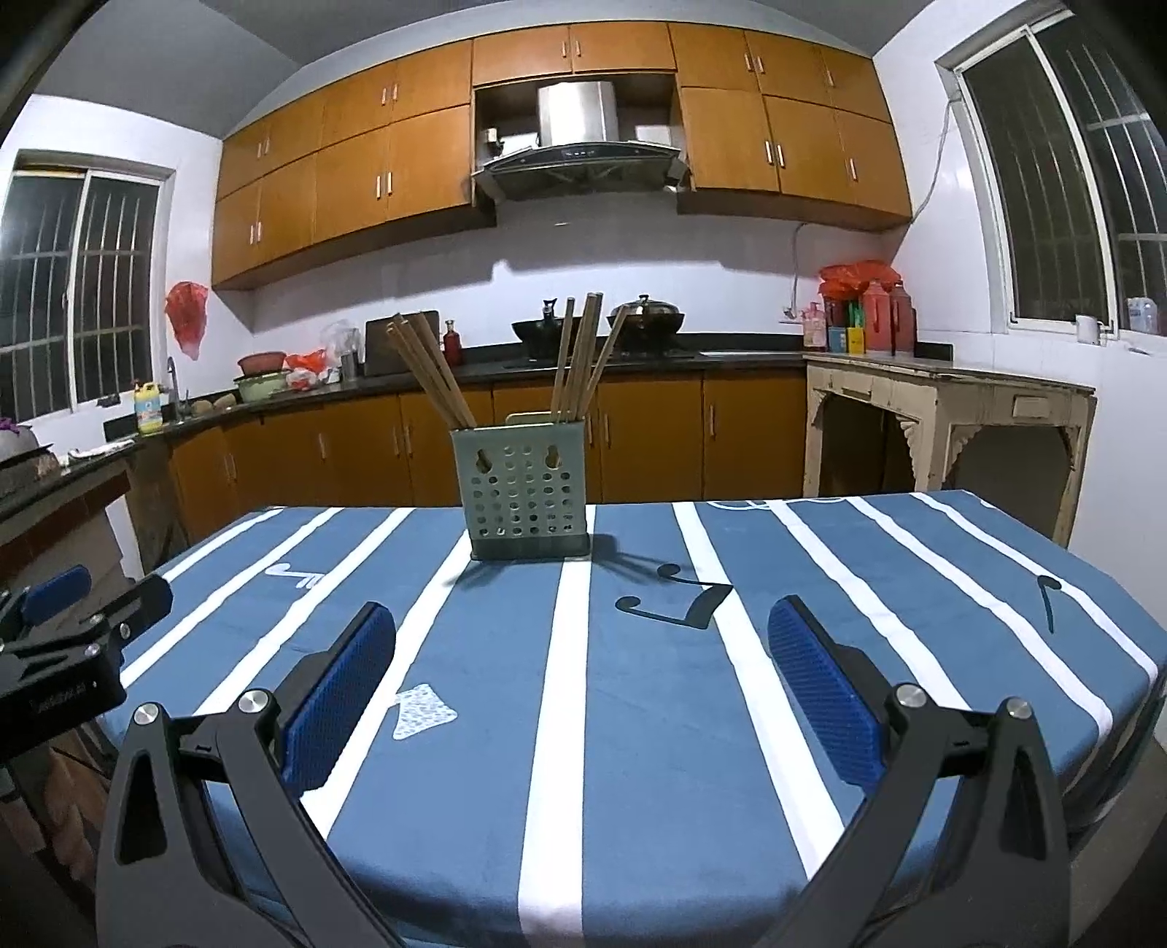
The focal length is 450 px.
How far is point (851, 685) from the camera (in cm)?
7.0
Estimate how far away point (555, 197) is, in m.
1.900
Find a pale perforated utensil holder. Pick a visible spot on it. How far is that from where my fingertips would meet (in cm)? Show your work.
Where the fingertips would meet: at (586, 597), depth ~ 12.9 cm
Pale perforated utensil holder: at (520, 472), depth ~ 44.6 cm
Forward = object depth - fingertip depth = 44.6 - 12.9 = 31.7 cm
Right of the fingertips ~ -6.3 cm
Down from the fingertips ~ -3.8 cm
Straight-line distance = sqrt(forward**2 + right**2 + down**2) = sqrt(31.7**2 + (-6.3)**2 + (-3.8)**2) = 32.5 cm
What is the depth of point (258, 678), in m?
0.262
